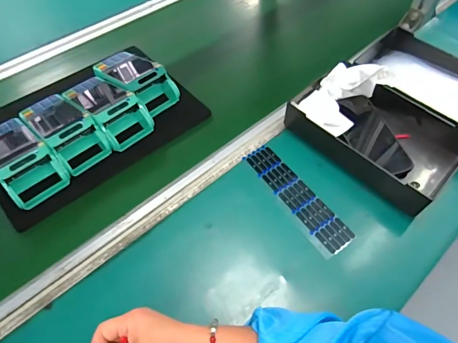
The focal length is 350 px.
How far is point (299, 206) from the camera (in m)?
0.53
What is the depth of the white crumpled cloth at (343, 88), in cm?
59.9
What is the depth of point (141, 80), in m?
0.60
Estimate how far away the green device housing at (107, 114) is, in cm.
58.8
